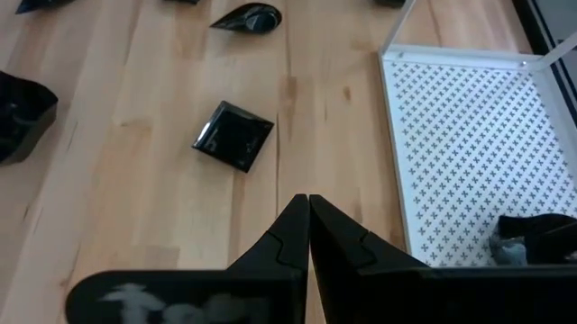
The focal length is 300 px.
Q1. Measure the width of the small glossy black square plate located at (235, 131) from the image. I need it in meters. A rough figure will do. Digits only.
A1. 0.06

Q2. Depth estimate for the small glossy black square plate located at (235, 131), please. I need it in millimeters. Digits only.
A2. 300

